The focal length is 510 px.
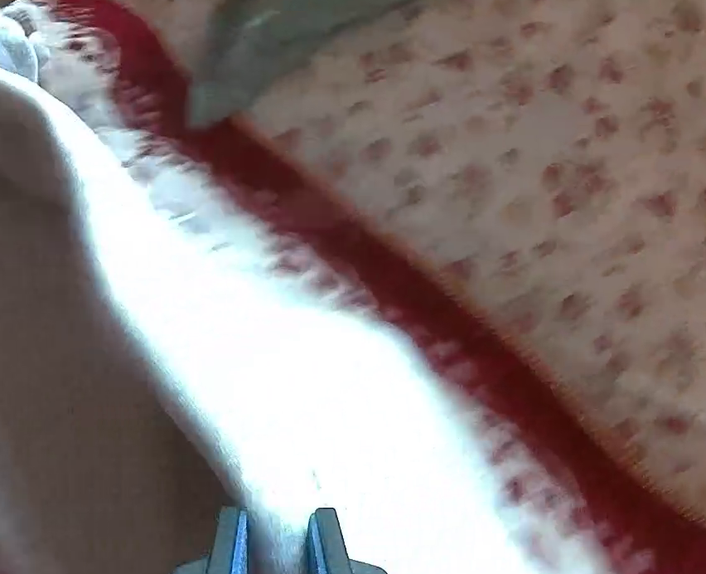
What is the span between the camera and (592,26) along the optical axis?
43.8 cm

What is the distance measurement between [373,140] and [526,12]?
9.12 inches

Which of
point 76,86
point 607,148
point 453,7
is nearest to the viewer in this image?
point 607,148

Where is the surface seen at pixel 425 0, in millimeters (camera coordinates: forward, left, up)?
(532, -96, 341)

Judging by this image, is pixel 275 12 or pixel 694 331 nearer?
pixel 694 331

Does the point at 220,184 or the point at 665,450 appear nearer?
the point at 665,450

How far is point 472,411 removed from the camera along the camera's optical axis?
407 mm

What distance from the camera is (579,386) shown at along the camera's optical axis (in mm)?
443

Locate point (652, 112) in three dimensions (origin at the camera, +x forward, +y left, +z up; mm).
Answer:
(422, -298, 185)

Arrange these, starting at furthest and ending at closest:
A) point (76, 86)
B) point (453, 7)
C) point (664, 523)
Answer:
point (76, 86), point (453, 7), point (664, 523)

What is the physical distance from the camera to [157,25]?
720 millimetres

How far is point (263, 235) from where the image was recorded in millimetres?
505

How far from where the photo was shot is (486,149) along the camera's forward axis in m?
0.50

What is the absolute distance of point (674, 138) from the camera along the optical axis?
41.5 centimetres

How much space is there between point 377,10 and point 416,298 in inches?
13.89

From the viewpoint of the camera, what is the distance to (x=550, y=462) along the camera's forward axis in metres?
0.40

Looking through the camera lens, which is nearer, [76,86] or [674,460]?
[674,460]

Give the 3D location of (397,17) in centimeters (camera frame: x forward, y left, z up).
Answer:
(55.2, -6.3, 32.7)

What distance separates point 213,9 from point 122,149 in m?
0.27

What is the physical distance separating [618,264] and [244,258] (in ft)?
1.15

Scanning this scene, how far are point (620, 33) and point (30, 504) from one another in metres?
0.63

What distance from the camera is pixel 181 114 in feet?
2.13

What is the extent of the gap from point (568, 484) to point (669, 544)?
128mm
